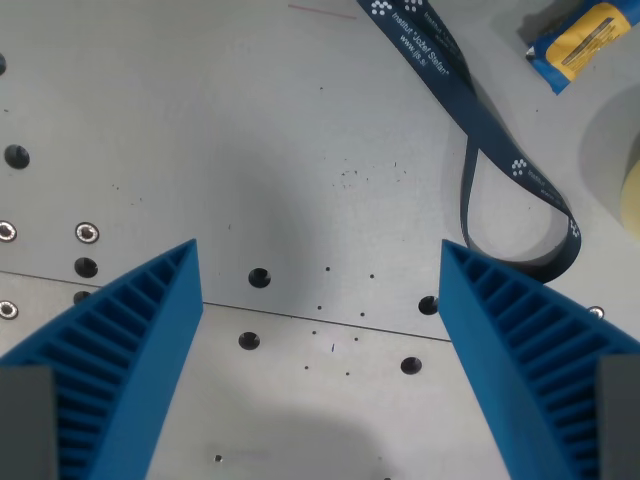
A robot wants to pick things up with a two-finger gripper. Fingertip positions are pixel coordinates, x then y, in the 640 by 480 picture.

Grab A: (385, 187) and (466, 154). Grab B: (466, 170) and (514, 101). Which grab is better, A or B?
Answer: B

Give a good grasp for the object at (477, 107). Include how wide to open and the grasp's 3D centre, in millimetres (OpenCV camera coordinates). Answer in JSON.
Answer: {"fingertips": [[476, 171], [531, 137]], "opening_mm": 44, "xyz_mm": [130, -66, 440]}

